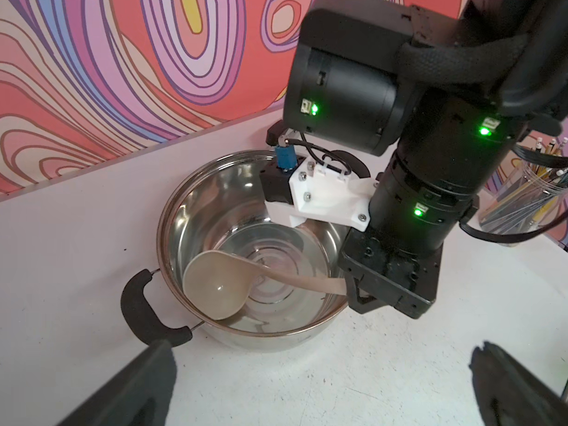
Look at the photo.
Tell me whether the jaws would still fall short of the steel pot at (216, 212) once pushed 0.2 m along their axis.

Yes

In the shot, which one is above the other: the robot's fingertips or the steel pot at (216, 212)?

The steel pot at (216, 212)

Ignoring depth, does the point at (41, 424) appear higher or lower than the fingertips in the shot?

Lower

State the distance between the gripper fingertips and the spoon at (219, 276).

Roughly 0.315 m

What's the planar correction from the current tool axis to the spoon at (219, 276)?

Left: 0.128 m, then down: 0.175 m

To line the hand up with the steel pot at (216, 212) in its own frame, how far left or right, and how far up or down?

Left: 0.156 m, then down: 0.147 m

